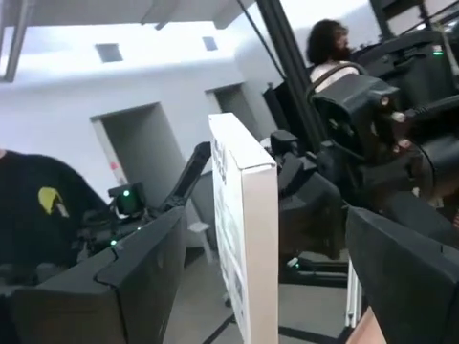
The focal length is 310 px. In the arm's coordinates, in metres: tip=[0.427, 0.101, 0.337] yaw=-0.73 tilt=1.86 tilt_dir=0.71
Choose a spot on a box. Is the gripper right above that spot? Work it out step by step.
Box: pixel (245, 229)
Where the gripper would land: (272, 225)
Offset right in the picture ~ -0.009 m
Offset up in the picture ~ 0.008 m
Picture right, in the arm's axes = (cos(yaw), sin(yaw)) = (cos(-0.73), sin(-0.73)) = (0.745, -0.667)
Picture up, in the arm's axes = (-sin(yaw), cos(yaw)) = (0.667, 0.745)
Move = offset right * picture right + offset up * picture up = -0.009 * (0.745, -0.667) + 0.008 * (0.667, 0.745) = (-0.001, 0.012) m
Target = tip + move = (0.427, 0.101) + (-0.001, 0.012) = (0.426, 0.113) m
Distance to move = sqrt((-0.001)**2 + 0.012**2) = 0.012 m
Lined up (within 0.02 m)? 0.012 < 0.02, so yes
